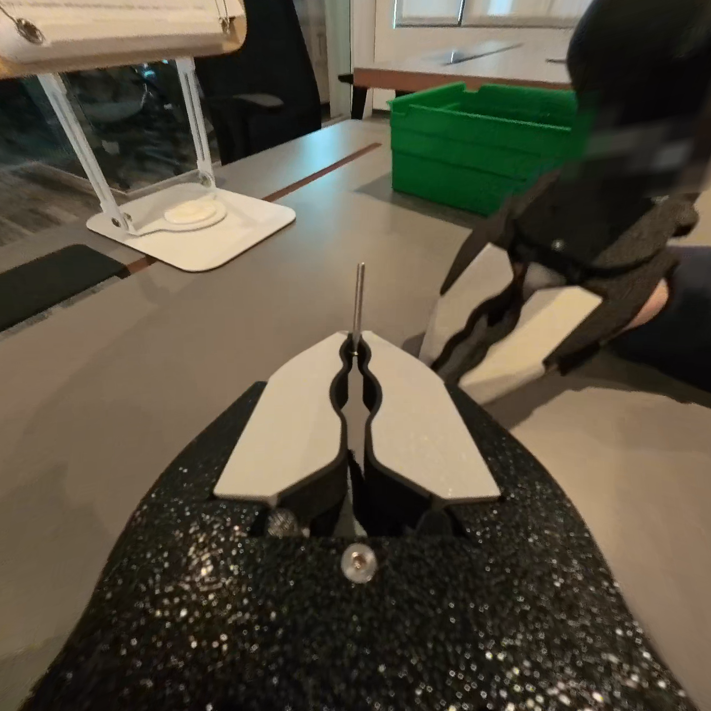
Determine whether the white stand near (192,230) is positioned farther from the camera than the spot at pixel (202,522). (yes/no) yes
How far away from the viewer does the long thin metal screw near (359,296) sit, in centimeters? 12.9 cm
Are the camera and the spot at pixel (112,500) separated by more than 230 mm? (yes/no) no
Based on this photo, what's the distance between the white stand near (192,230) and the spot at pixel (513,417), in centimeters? 39.0 cm
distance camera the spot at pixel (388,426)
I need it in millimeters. 81 mm
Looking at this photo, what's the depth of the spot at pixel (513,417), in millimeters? 197 mm
